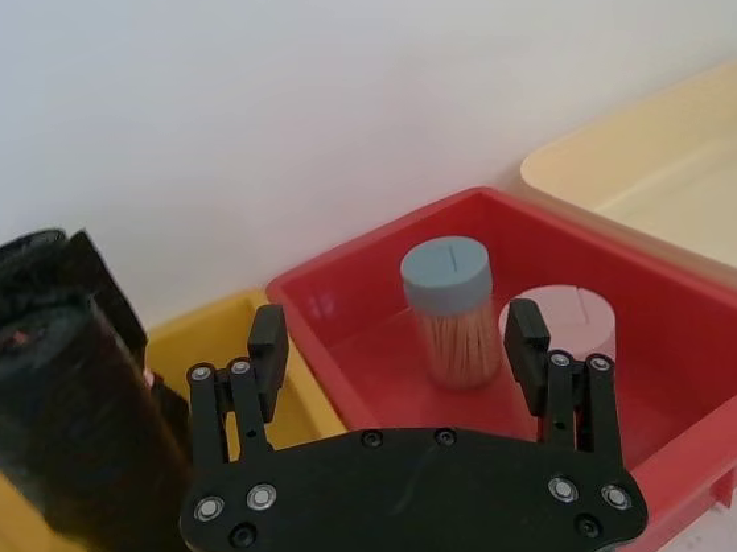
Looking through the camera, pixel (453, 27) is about 35.0 centimeters away.
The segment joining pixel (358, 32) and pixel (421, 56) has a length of 4.9 centimeters.
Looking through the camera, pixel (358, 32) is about 32.3 centimeters away.
